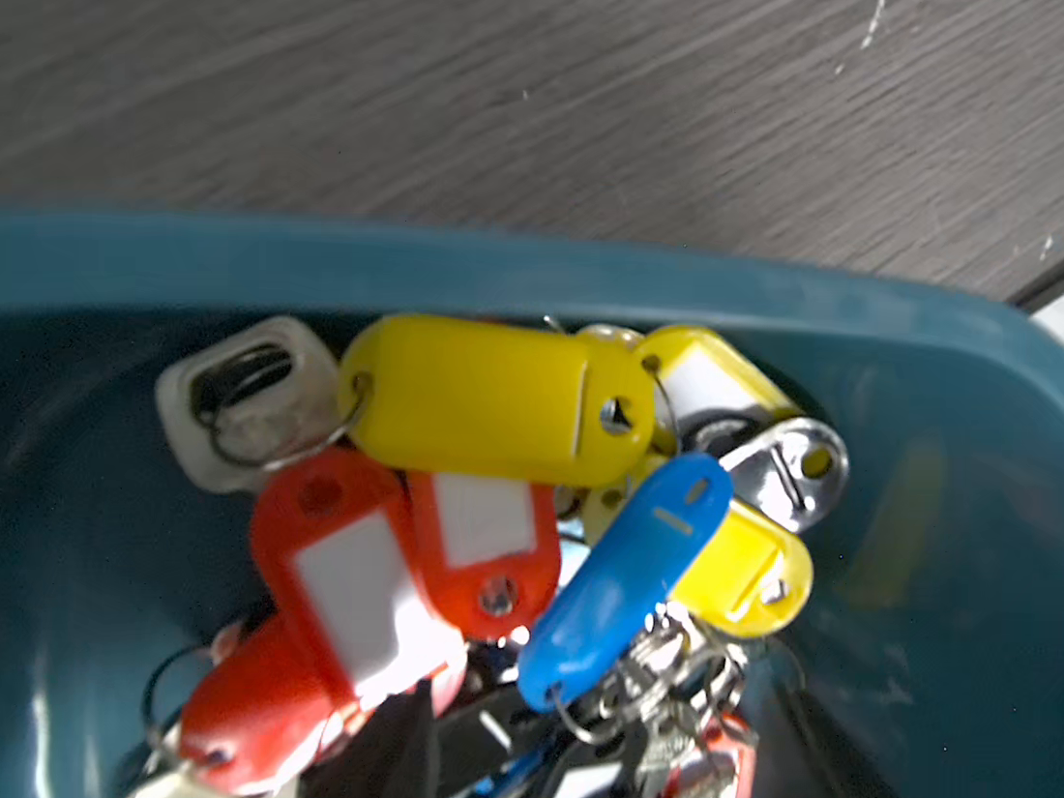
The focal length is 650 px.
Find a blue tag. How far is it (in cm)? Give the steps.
Position in the image: (668, 521)
Opposite edges: (530, 704), (714, 460)
Apparent size = sqrt((714 - 530)^2 + (704 - 460)^2) = 306 px
Real size: about 4.3 cm
Distance from the camera = focal length * real size / apparent size = 650 * 4.3 / 306 = 9.1 cm
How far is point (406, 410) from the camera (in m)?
0.086
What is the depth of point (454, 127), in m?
0.107
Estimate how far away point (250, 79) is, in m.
0.096
